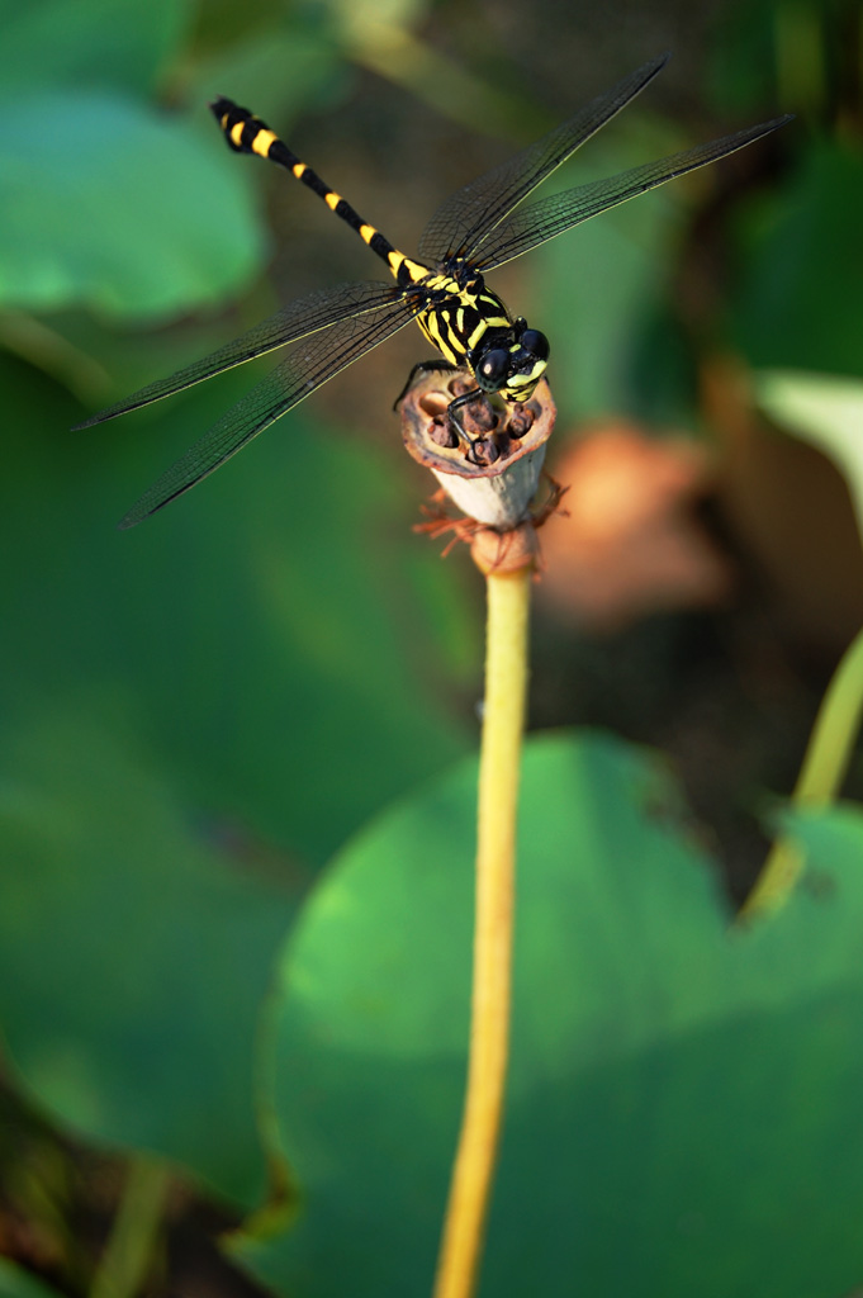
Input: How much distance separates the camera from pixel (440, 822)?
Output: about 0.229 m
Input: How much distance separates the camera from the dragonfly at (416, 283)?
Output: about 0.213 m
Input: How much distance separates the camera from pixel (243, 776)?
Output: about 0.276 m
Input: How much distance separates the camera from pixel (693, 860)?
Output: about 0.227 m
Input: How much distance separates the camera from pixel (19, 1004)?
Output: about 0.255 m
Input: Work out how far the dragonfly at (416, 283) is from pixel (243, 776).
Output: about 0.093 m
